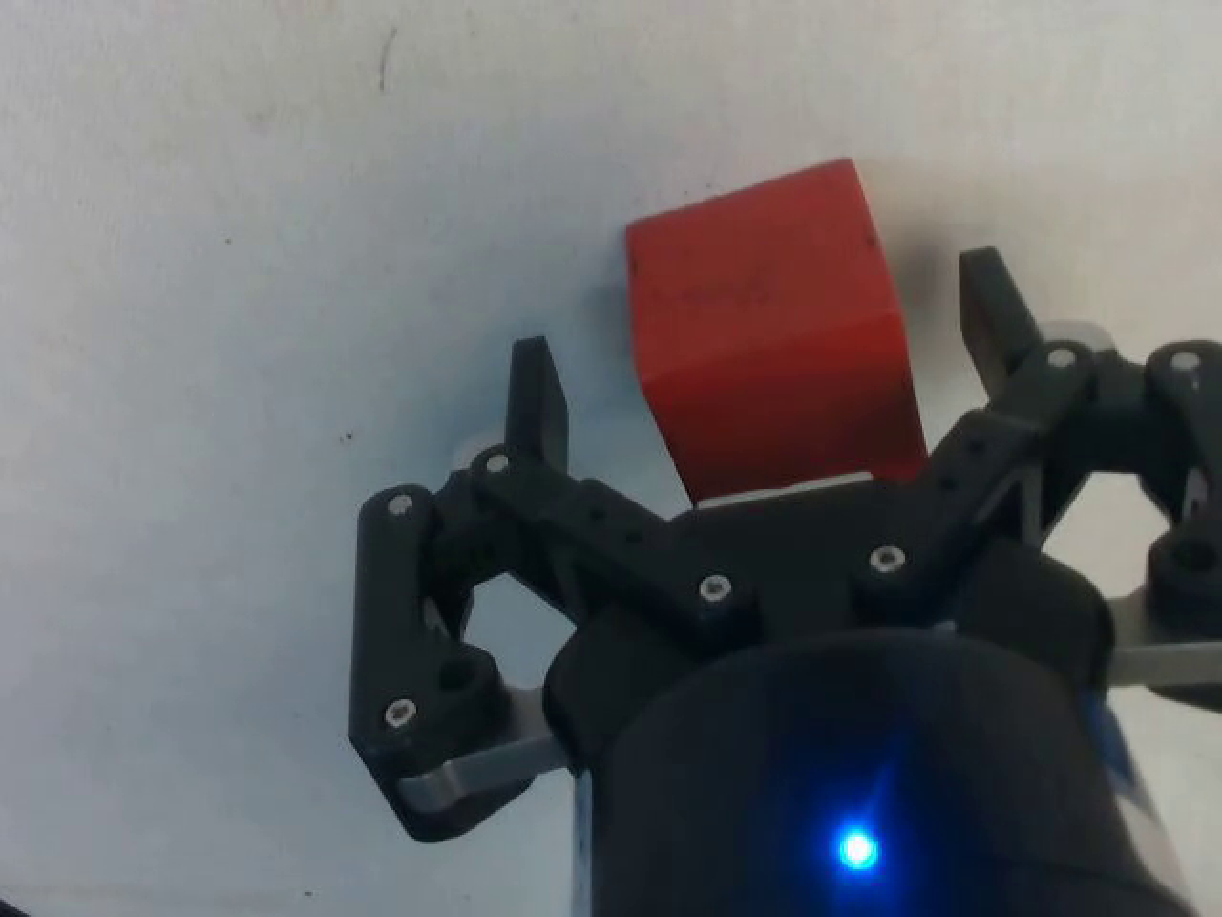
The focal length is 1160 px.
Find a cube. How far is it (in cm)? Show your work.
Pixel: (768, 327)
Edges: (634, 356), (901, 313)
Apparent size = √((901 − 634)² + (356 − 313)²) = 270 px
Real size ≈ 4.9 cm
Depth = focal length × real size / apparent size = 1160 × 4.9 / 270 = 21.1 cm
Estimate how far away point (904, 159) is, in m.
0.240
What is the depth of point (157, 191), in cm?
24.0
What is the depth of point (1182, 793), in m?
0.450
